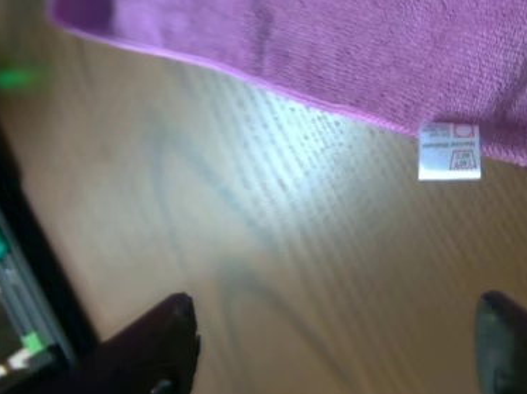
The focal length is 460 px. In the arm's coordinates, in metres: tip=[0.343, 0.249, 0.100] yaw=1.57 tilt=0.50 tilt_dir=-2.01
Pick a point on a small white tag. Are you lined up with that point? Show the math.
Small white tag: pixel (448, 140)
Going straight down, the gripper lands at: (449, 191)
Error right in the picture ≈ 0.004 m
Error up in the picture ≈ 0.027 m
Picture right, in the arm's axes = (cos(yaw), sin(yaw)) = (cos(1.57), sin(1.57)) = (0.001, 1.000)
Picture up, in the arm's axes = (-sin(yaw), cos(yaw)) = (-1.000, 0.001)
Move = error right × picture right + error up × picture up = 0.004 × (0.001, 1.000) + 0.027 × (-1.000, 0.001) = (-0.027, 0.004) m
Goal = tip + move = (0.343, 0.249) + (-0.027, 0.004) = (0.316, 0.253) m
Length of the move = √((-0.027)² + 0.004²) = 0.027 m
Lined up (within 0.02 m)? 0.027 ≥ 0.02, so no
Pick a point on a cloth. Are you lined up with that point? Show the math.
Cloth: pixel (413, 16)
Going straight down, the gripper lands at: (449, 191)
Error right in the picture ≈ -0.018 m
Error up in the picture ≈ 0.071 m
Picture right, in the arm's axes = (cos(yaw), sin(yaw)) = (cos(1.57), sin(1.57)) = (0.001, 1.000)
Picture up, in the arm's axes = (-sin(yaw), cos(yaw)) = (-1.000, 0.001)
Move = error right × picture right + error up × picture up = -0.018 × (0.001, 1.000) + 0.071 × (-1.000, 0.001) = (-0.071, -0.018) m
Goal = tip + move = (0.343, 0.249) + (-0.071, -0.018) = (0.272, 0.231) m
Length of the move = √((-0.071)² + (-0.018)²) = 0.073 m
Lined up (within 0.02 m)? 0.073 ≥ 0.02, so no
